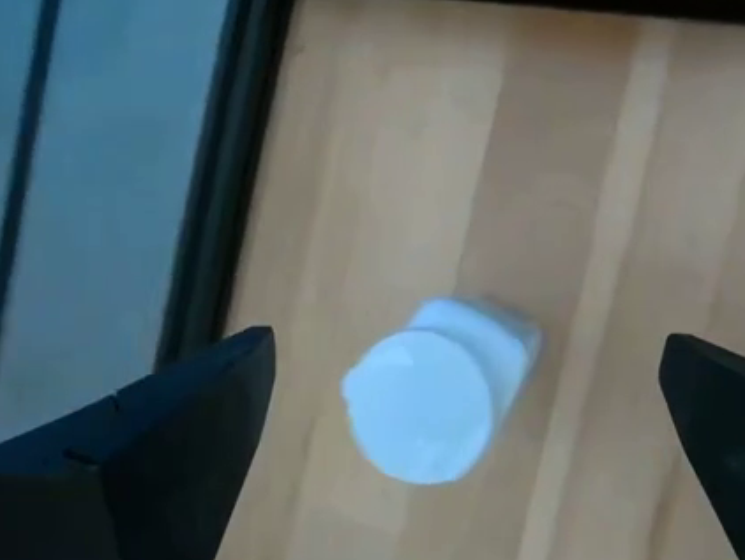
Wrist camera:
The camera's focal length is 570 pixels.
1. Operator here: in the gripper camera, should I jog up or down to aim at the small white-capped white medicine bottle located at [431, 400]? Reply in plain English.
Nudge it down.
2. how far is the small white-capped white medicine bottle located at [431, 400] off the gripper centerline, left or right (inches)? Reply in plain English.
It comes to 0.3 inches left.
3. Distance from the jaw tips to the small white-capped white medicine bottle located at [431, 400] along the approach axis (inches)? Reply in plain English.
It's 1.0 inches.
